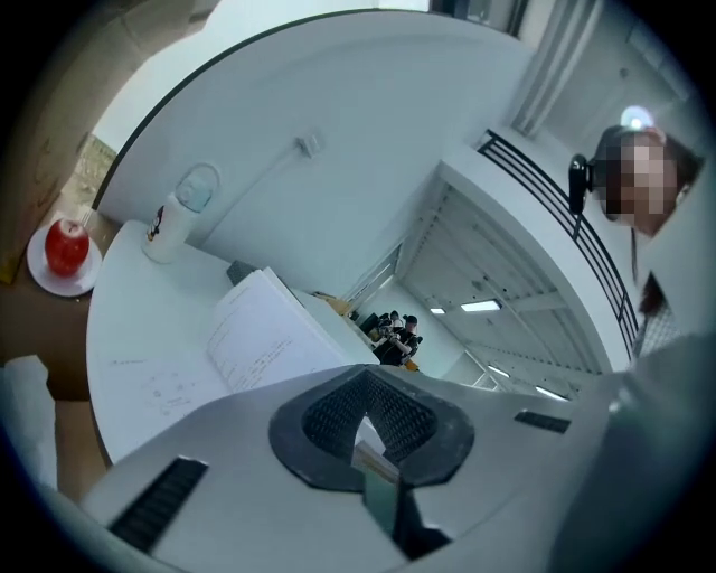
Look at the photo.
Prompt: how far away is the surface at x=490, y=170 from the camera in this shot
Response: 1231 mm

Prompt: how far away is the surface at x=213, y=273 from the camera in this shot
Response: 375 mm

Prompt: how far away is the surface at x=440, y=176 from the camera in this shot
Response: 1495 mm

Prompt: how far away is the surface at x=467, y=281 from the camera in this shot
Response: 3073 mm

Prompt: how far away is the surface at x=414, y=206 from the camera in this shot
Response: 1791 mm

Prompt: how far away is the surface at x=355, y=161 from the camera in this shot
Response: 700 mm

